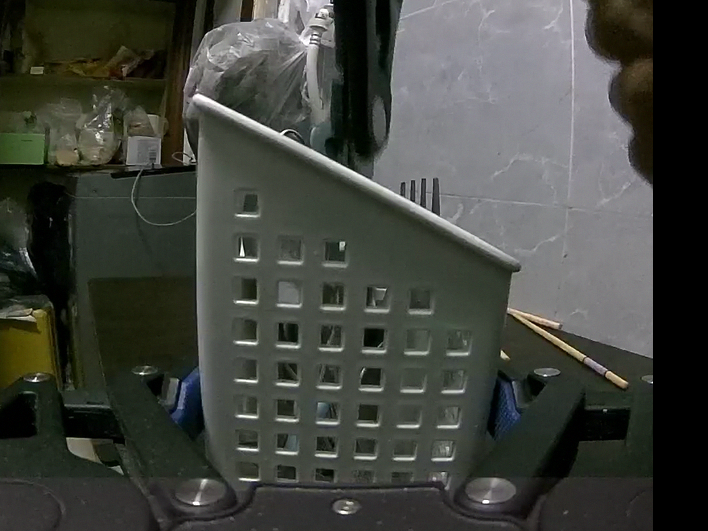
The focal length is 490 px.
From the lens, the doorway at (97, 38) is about 180.9 cm away.
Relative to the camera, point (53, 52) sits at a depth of 173.2 cm.
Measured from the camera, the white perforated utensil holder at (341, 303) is 11.4 cm away.
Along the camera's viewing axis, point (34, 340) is 147.6 cm out.
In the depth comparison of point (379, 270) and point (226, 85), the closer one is point (379, 270).
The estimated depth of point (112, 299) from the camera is 55.4 cm.
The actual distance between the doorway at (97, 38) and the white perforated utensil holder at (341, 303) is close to 219.9 cm.
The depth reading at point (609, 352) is 45.3 cm.
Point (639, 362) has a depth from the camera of 42.0 cm.
